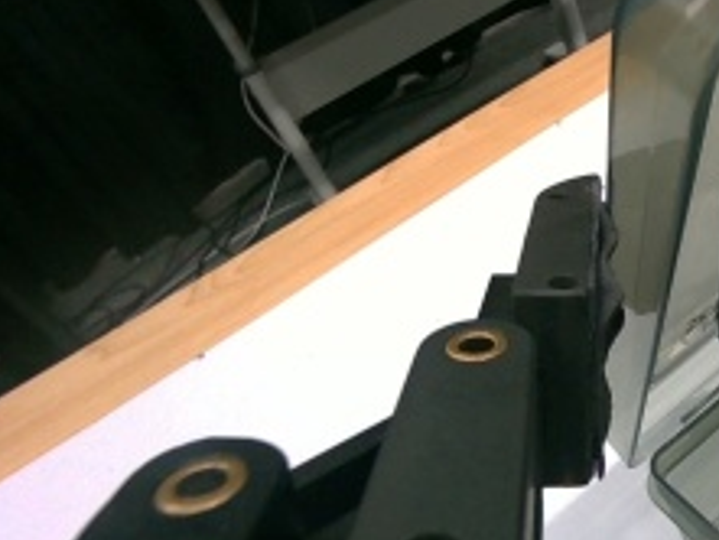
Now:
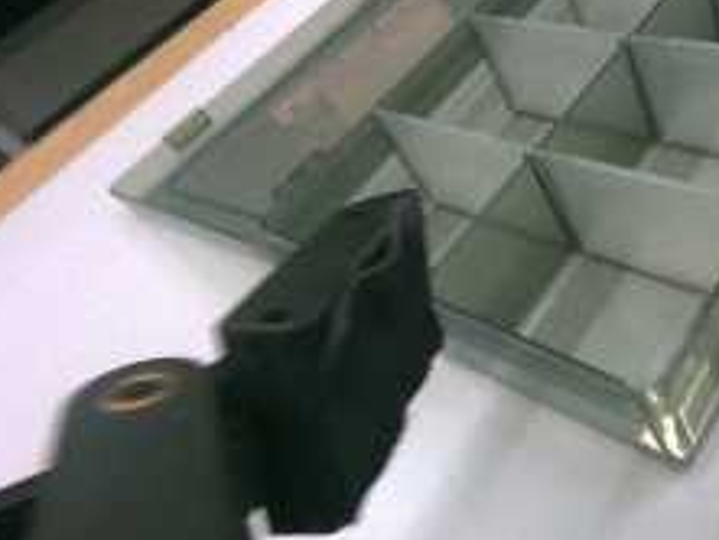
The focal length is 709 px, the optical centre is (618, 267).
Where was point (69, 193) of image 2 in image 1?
[384, 269]
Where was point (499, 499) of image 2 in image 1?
out of view
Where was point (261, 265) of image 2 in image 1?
hidden
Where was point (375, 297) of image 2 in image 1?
on the gripper
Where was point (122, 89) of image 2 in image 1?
[433, 151]
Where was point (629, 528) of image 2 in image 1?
out of view
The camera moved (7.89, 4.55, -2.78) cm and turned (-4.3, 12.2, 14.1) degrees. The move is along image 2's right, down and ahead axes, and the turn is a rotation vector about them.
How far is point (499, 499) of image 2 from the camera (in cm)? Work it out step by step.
In image 1: out of view, so can't triangulate
Estimated depth ≈ 16.9 cm
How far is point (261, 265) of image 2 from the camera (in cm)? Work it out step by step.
In image 1: hidden, so can't triangulate
Estimated depth ≈ 24.8 cm
